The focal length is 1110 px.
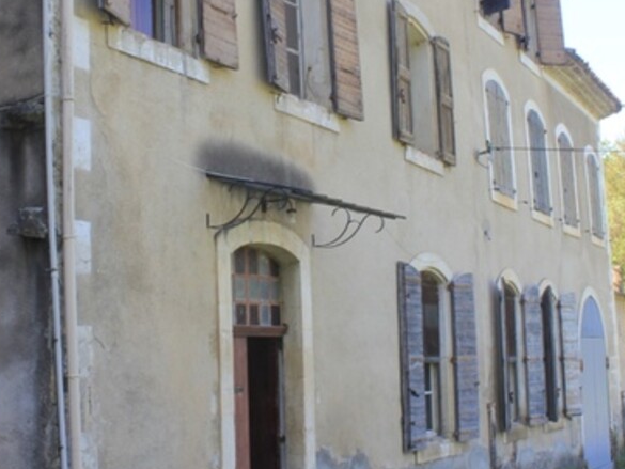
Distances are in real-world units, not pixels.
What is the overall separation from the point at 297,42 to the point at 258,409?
3.84 meters

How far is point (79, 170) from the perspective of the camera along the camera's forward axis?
7910 millimetres

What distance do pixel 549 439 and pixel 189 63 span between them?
10971 millimetres

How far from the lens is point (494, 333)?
15.9 m

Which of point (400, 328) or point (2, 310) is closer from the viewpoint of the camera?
point (2, 310)

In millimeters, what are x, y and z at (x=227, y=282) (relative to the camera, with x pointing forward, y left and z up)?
(9571, 738, -414)

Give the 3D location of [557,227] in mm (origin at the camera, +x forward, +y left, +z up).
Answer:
(20150, -4357, 141)

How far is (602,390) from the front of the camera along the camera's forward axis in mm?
21962

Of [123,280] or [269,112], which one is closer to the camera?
[123,280]

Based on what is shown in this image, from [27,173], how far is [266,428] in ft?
12.9

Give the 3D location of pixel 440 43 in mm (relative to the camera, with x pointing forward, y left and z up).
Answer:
(14965, -1716, 2569)

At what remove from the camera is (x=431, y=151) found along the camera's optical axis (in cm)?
1437

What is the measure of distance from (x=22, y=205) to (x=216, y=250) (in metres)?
2.12

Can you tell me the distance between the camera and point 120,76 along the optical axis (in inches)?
332

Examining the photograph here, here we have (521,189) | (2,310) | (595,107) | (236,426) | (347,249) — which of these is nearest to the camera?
(2,310)

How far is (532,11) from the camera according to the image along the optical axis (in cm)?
2034

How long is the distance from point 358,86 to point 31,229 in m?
5.33

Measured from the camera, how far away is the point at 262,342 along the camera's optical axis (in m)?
10.7

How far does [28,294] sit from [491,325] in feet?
30.9

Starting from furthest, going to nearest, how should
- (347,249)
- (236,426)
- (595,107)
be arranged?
(595,107), (347,249), (236,426)

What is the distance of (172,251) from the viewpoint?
8.90 metres

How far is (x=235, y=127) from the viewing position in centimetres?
992
